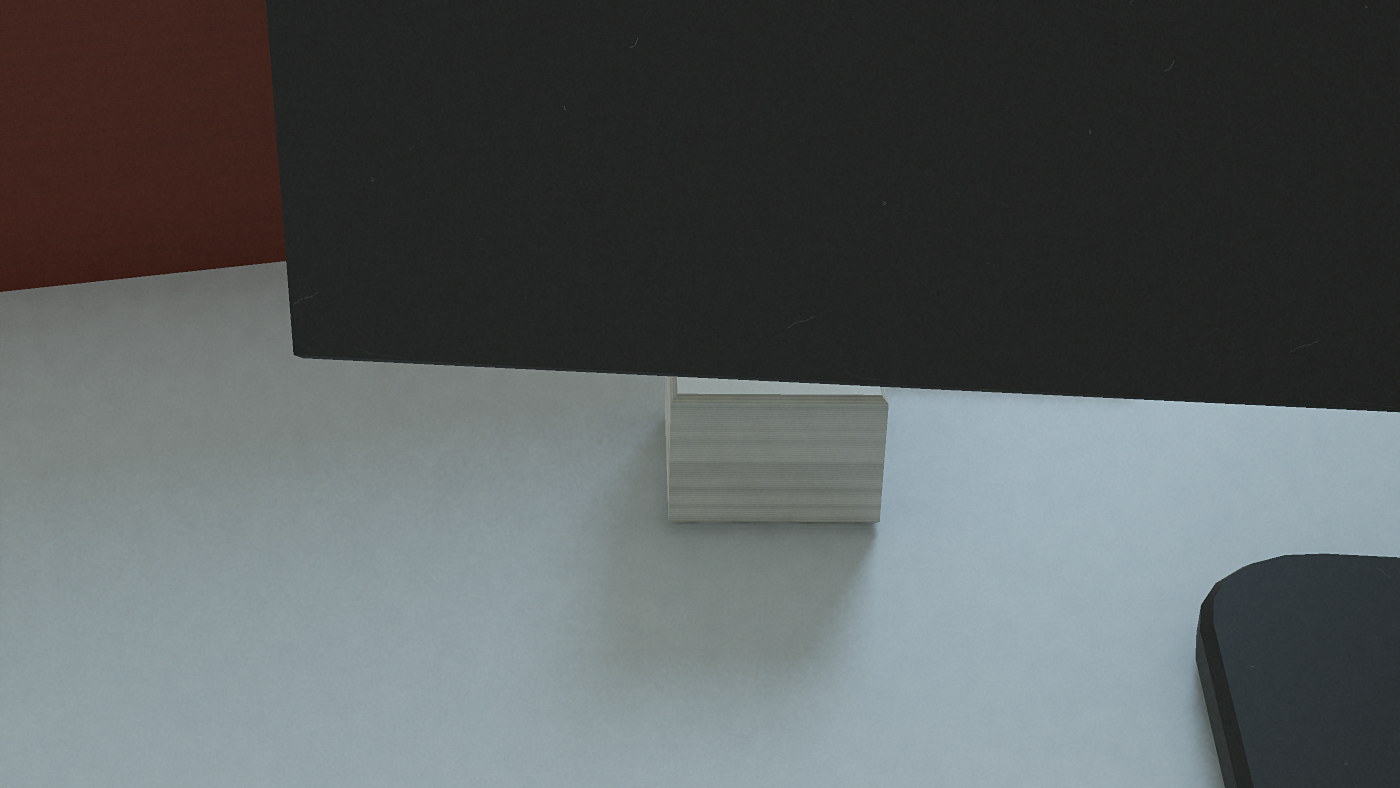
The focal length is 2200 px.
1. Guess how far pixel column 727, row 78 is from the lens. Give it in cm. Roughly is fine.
27
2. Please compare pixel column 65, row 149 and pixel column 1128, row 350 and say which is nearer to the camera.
pixel column 1128, row 350
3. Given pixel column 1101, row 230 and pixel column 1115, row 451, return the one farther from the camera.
pixel column 1115, row 451
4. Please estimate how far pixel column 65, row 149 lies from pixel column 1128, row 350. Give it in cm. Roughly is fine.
29
